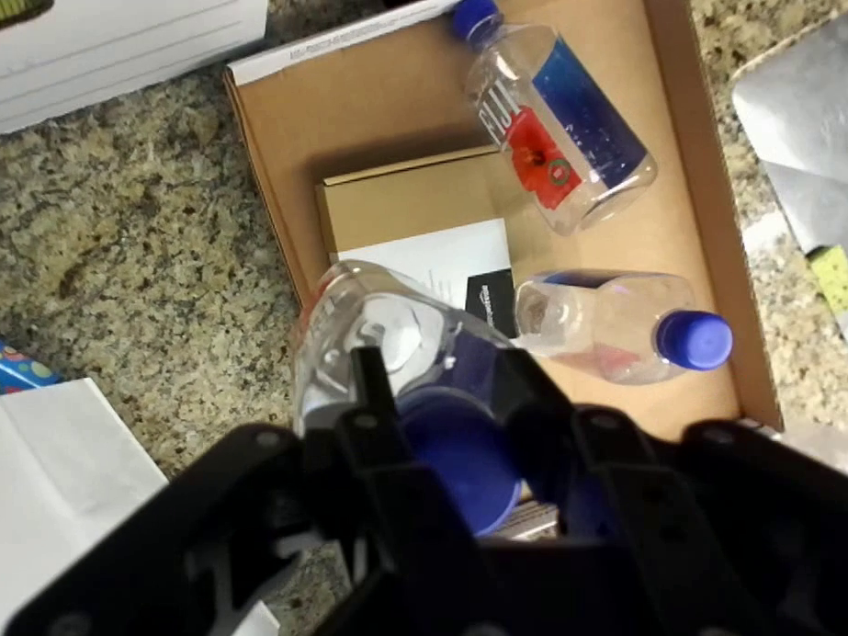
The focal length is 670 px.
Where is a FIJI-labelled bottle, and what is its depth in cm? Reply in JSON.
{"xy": [612, 323], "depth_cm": 38.2}
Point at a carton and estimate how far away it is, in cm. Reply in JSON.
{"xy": [346, 108], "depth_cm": 49.6}
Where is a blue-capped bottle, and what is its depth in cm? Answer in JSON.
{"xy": [583, 164], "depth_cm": 41.1}
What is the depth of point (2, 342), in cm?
48.8
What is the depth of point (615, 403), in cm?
55.5
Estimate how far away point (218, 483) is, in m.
0.11
